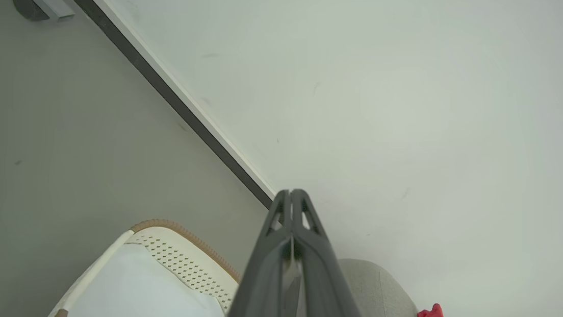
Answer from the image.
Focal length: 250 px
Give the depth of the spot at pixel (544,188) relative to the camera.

Approximately 66.0 cm.

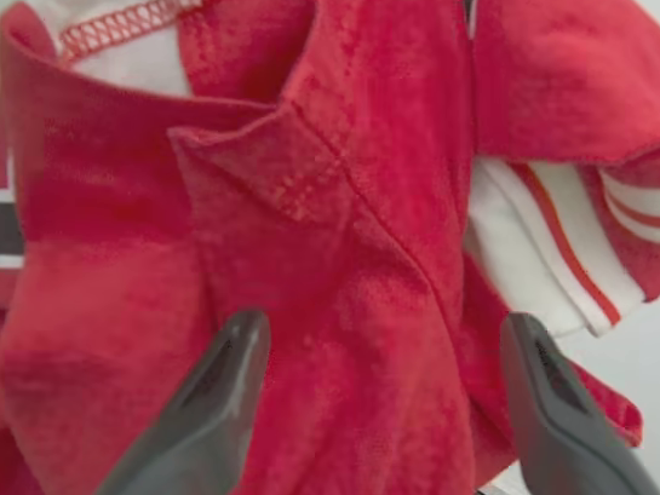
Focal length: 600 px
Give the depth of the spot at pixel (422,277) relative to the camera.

Approximately 11.7 cm.

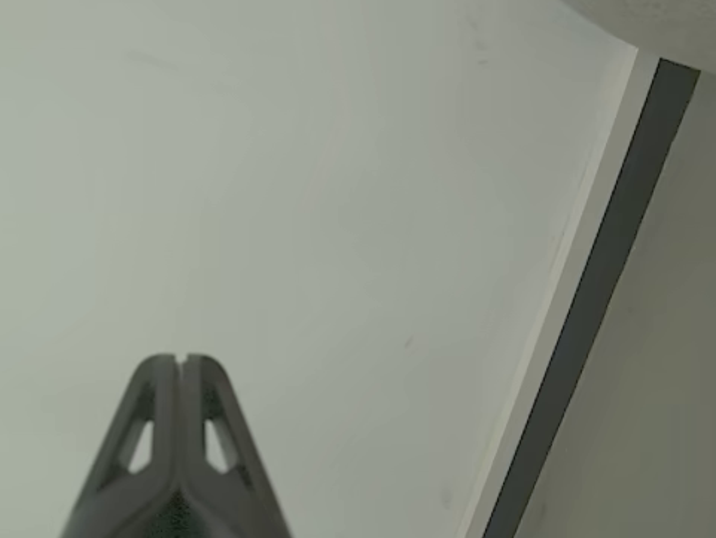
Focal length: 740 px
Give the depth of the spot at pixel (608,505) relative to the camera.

Approximately 78.4 cm.

